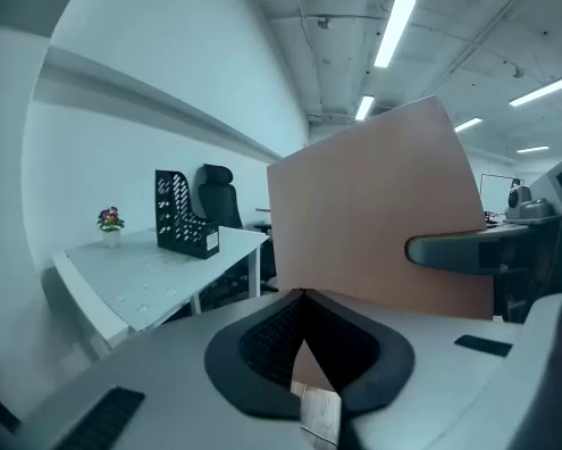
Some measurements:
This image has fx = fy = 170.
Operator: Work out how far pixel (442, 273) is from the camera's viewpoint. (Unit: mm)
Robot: 107 millimetres
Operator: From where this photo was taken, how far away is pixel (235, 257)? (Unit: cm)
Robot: 65.9 centimetres
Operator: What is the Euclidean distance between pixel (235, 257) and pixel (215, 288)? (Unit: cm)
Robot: 116.8 centimetres
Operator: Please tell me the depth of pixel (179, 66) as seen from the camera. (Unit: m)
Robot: 0.659 metres
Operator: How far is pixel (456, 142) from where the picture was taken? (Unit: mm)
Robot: 89 millimetres
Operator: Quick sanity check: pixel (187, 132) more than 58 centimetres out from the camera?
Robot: Yes
